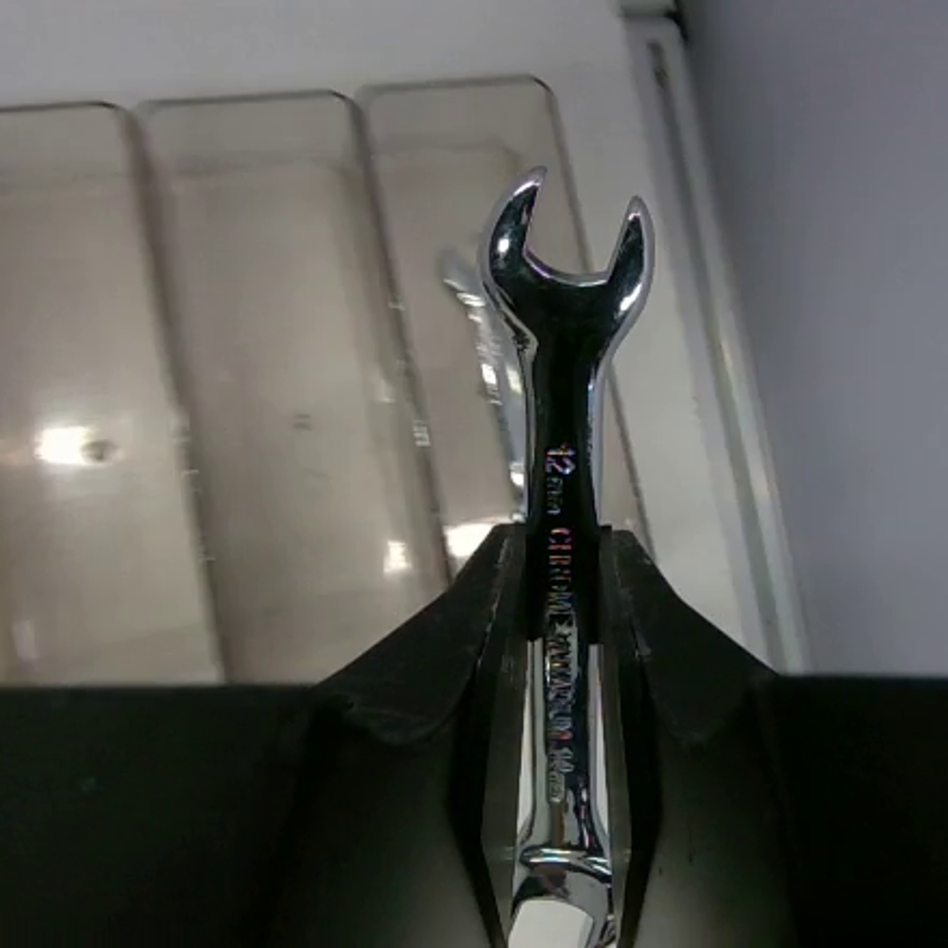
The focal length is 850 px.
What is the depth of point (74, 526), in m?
0.33
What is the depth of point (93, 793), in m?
0.03
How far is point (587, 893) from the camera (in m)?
0.12
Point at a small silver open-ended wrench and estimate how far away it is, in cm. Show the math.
Pixel: (572, 317)
Edge pixels: (532, 898), (566, 274)
Apparent size = √((566 − 532)² + (898 − 274)²) = 625 px
True size ≈ 8.8 cm
Depth = focal length × true size / apparent size = 850 × 8.8 / 625 = 12.0 cm
